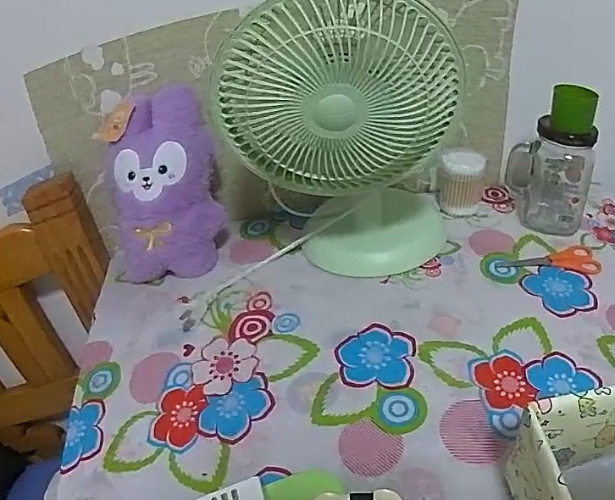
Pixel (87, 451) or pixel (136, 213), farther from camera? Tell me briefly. Pixel (136, 213), I'd say.
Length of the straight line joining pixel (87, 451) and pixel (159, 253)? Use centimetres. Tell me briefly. About 24.5cm.
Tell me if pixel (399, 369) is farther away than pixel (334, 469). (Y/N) Y.
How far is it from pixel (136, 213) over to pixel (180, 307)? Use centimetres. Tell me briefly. 12.2cm
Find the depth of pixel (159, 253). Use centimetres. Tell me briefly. 61.1cm.
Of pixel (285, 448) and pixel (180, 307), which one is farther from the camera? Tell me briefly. Looks like pixel (180, 307).
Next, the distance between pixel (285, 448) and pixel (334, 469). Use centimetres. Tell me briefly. I get 4.7cm.
